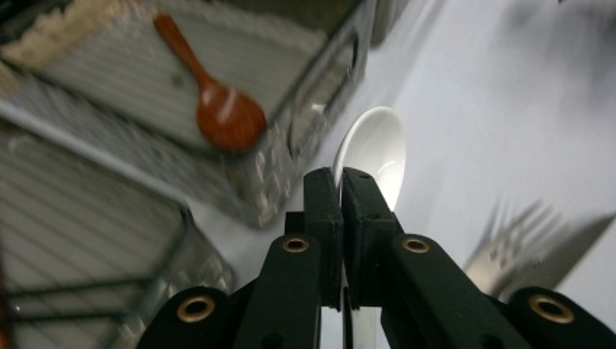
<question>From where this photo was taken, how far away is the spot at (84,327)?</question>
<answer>approximately 0.158 m</answer>
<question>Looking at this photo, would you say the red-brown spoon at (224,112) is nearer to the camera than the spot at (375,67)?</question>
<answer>yes</answer>
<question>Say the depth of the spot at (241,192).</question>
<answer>approximately 0.143 m</answer>
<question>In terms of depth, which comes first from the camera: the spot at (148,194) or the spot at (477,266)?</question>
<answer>the spot at (477,266)</answer>
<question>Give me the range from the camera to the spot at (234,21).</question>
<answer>approximately 0.275 m</answer>
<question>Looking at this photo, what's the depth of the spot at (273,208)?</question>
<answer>approximately 0.177 m</answer>
